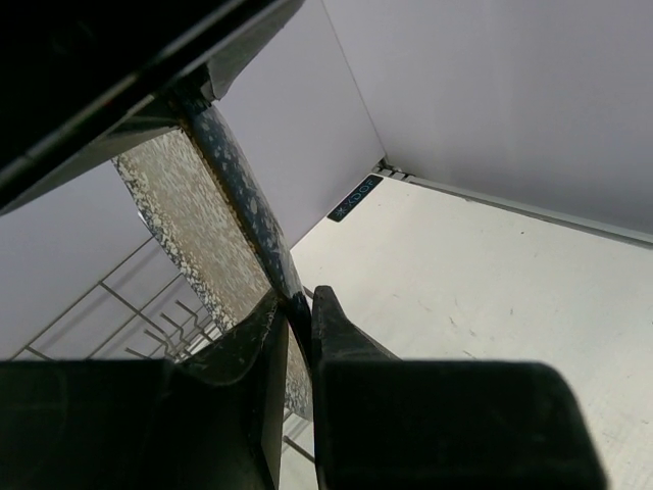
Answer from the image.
The picture puts the spot at (514, 87) at a depth of 42.6 cm.
The picture puts the spot at (338, 85) at a depth of 60.0 cm.
The spot at (579, 303) appears at a camera distance of 38.2 cm.
From the spot at (579, 303) to the spot at (250, 159) it is 42.9 cm.
The 3D distance between the spot at (338, 85) and the spot at (533, 191) comes to 31.3 cm.
The distance between the lens and the spot at (275, 38) is 52.0 cm.
